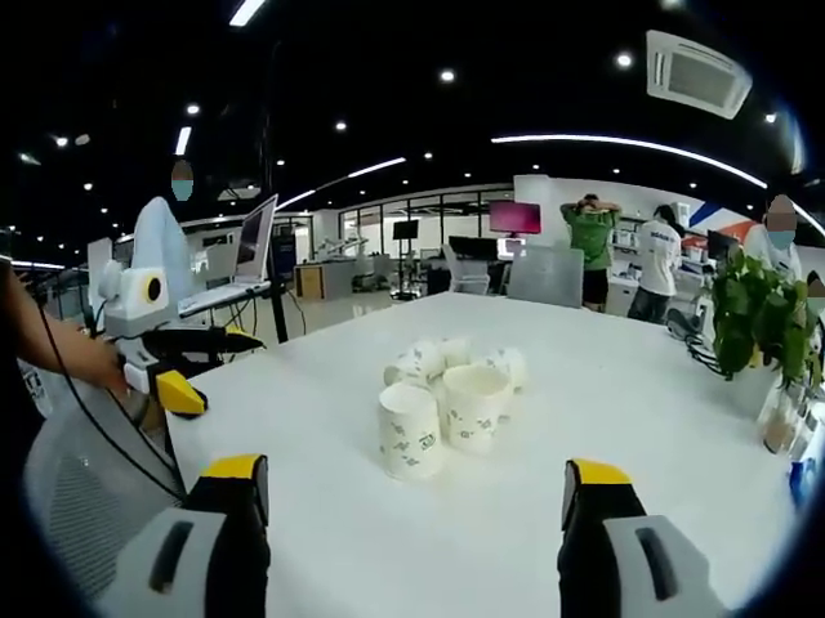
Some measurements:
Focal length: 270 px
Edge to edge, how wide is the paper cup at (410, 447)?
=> 57 millimeters
